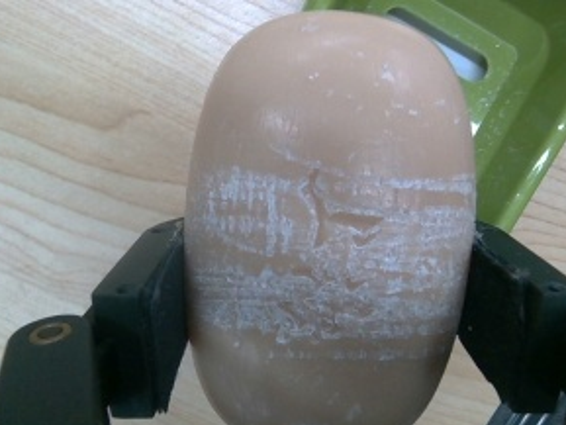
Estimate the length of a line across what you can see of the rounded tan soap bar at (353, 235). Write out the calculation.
Physical size ≈ 5.2 cm
Endpoints: (187, 221), (468, 245)
Size in pixels = sqrt((468 - 187)^2 + (245 - 221)^2) = 282 px
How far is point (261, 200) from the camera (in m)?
0.070
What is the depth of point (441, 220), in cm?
7.4
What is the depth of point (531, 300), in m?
0.070
